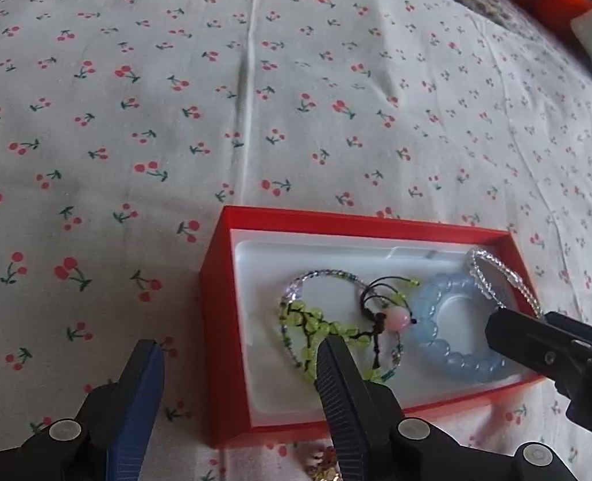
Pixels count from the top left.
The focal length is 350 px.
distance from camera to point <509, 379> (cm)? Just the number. 19.7
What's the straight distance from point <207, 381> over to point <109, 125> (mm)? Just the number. 162
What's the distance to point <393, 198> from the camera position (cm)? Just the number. 29.2
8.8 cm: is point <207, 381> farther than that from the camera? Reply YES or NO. YES.
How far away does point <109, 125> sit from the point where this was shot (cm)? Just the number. 23.3
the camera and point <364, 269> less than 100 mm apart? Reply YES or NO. NO.
